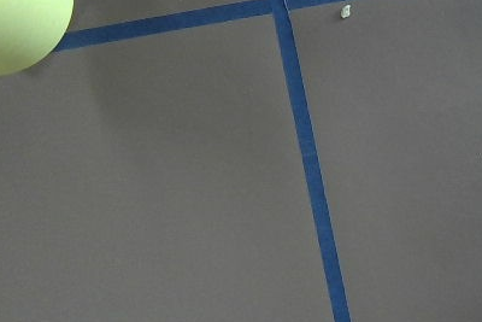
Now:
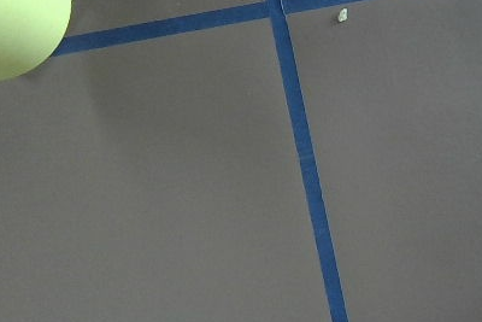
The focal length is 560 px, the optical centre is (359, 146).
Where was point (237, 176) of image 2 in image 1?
[239, 173]
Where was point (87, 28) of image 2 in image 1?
[89, 23]
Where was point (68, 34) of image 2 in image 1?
[69, 29]
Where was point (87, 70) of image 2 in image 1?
[88, 66]
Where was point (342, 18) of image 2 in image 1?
[345, 15]
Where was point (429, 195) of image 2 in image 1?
[432, 193]
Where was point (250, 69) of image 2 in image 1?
[252, 65]
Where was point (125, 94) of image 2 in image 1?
[127, 90]
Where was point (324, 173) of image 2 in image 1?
[327, 170]
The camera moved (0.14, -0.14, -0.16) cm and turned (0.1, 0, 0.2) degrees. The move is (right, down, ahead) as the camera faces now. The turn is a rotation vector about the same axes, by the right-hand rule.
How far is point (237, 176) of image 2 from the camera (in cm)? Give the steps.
In image 1: (239, 173)
Lens distortion: small
With the camera's turn undone = (239, 173) rotated by (-0.1, 0, -0.2) degrees = (239, 174)
Shift in x = 239 - 237 = 2 px, too small to triangulate
Estimated depth ≈ 34.1 cm
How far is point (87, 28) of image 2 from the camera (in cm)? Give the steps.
In image 1: (89, 23)
Lens distortion: small
With the camera's turn undone = (89, 23) rotated by (-0.1, 0, -0.2) degrees = (89, 25)
Shift in y = 25 - 28 = -3 px, too small to triangulate
Estimated depth ≈ 33.0 cm
